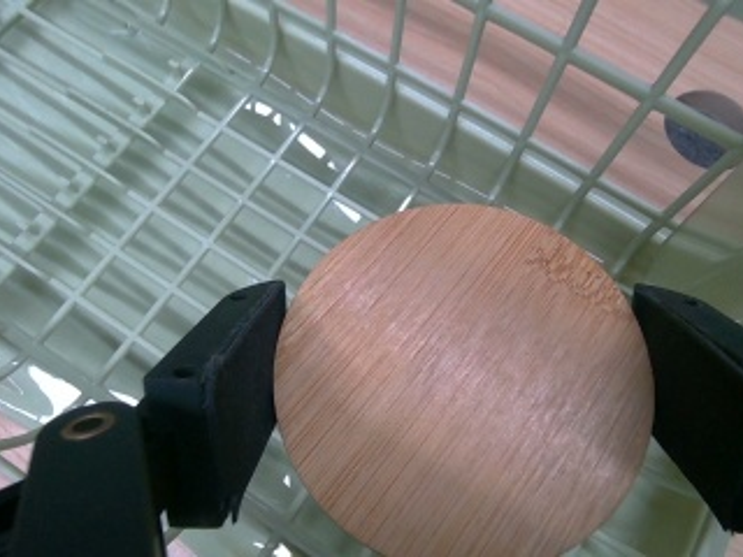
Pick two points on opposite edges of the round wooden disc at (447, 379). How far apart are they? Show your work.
Real span ≈ 6.1 cm
Opposite edges: (277, 379), (651, 379)
Span in the image = 651 - 277 = 374 px
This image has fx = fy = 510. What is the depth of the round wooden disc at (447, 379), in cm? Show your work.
Depth = focal length · real span / span in the image = 510 · 6.1 / 374 = 8.3 cm
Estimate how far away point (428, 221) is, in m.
0.089
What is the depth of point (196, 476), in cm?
6.5
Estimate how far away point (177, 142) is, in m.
0.229
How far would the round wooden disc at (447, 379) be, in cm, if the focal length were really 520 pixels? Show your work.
Depth = focal length · real span / span in the image = 520 · 6.1 / 374 = 8.5 cm
